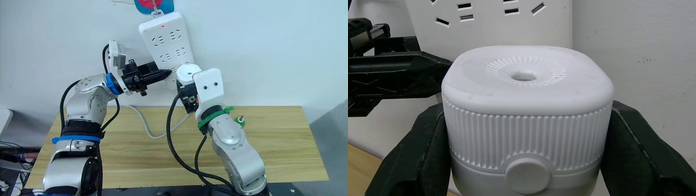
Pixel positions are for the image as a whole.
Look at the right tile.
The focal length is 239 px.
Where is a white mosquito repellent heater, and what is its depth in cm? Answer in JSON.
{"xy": [525, 111], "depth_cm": 6.4}
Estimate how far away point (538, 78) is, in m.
0.081
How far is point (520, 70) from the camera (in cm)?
9.1
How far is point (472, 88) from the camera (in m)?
0.070
